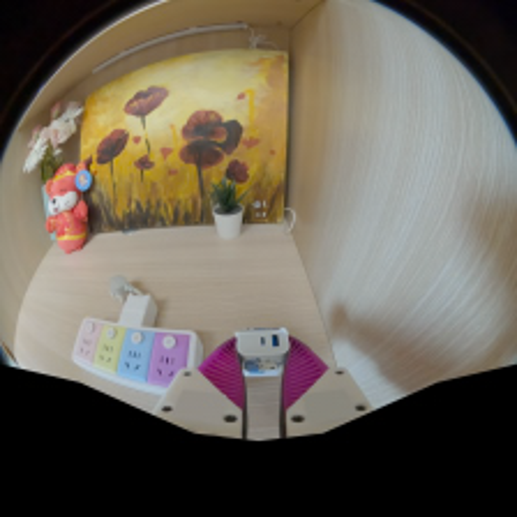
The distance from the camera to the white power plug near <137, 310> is 21.6 centimeters.
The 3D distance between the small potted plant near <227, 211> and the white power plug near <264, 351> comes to 29.7 centimeters.
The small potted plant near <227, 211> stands 9.5 centimeters high.
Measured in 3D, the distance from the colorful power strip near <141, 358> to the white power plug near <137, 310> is 7.0 centimeters.
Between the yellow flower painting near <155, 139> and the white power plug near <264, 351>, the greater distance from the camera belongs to the yellow flower painting.
